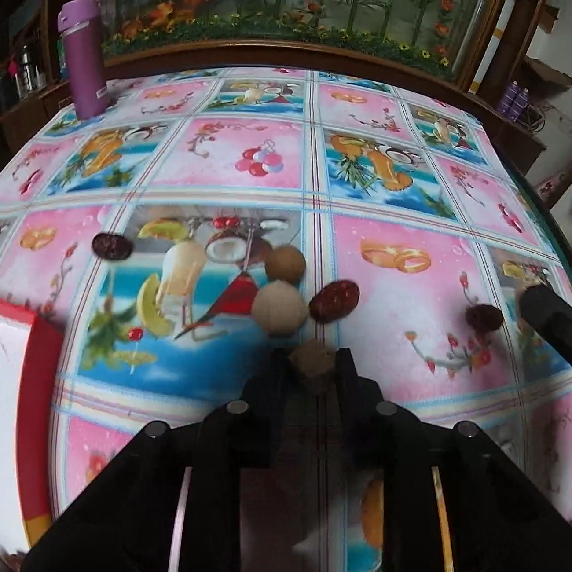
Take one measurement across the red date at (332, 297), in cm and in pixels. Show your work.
True size ≈ 1.9 cm
Endpoints: (326, 284), (343, 318)
Size in pixels = √((343 - 326)² + (318 - 284)²) = 38 px
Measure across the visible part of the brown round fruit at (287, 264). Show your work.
True size ≈ 2.1 cm
Endpoints: (266, 260), (305, 268)
Size in pixels = √((305 - 266)² + (268 - 260)²) = 40 px
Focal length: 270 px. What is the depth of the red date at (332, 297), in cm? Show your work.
Depth = focal length × true size / size in pixels = 270 × 1.9 / 38 = 13.5 cm
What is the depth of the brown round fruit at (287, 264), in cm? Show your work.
Depth = focal length × true size / size in pixels = 270 × 2.1 / 40 = 14.2 cm
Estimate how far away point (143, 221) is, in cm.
15.7
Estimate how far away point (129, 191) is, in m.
0.17
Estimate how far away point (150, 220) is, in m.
0.16
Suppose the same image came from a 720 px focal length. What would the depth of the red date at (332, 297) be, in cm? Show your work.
Depth = focal length × true size / size in pixels = 720 × 1.9 / 38 = 36.0 cm
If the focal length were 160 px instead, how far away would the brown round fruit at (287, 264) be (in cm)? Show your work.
Depth = focal length × true size / size in pixels = 160 × 2.1 / 40 = 8.4 cm
